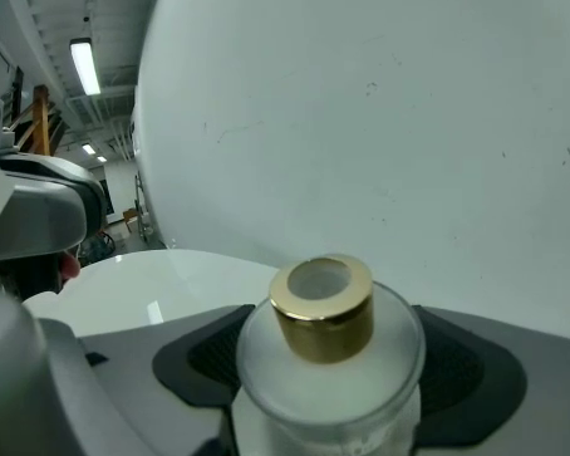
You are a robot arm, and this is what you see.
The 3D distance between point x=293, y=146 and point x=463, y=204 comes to 6 inches.
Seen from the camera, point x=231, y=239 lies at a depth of 14 inches.
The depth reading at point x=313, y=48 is 5 inches.
